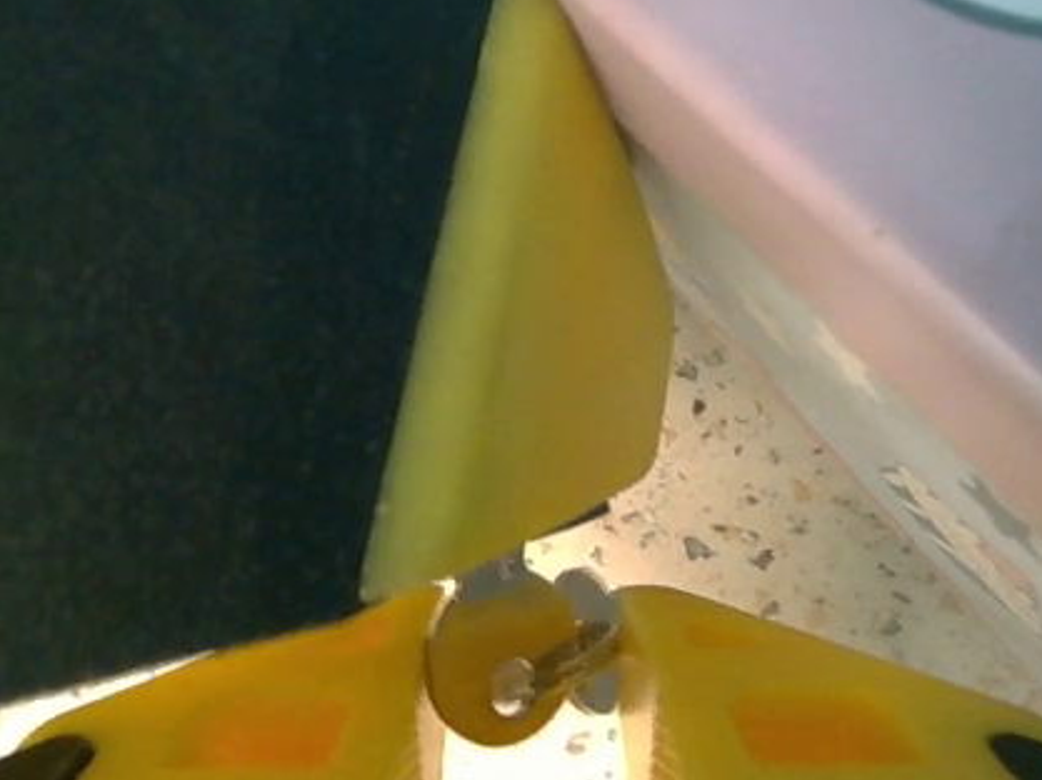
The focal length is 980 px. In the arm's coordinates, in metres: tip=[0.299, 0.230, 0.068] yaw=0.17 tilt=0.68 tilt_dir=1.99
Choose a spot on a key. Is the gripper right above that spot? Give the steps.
Key: pixel (503, 668)
Where the gripper would land: (532, 633)
Gap right in the picture ≈ 0.000 m
Gap up in the picture ≈ -0.001 m
Picture right, in the arm's axes = (cos(yaw), sin(yaw)) = (cos(0.17), sin(0.17)) = (0.986, 0.169)
Picture up, in the arm's axes = (-sin(yaw), cos(yaw)) = (-0.169, 0.986)
Move = gap right × picture right + gap up × picture up = 0.000 × (0.986, 0.169) + (-0.001) × (-0.169, 0.986) = (0.000, -0.001) m
Goal = tip + move = (0.299, 0.230) + (0.000, -0.001) = (0.299, 0.229) m
Length of the move = √(0.000² + (-0.001)²) = 0.001 m
Lined up (within 0.02 m)? 0.001 < 0.02, so yes
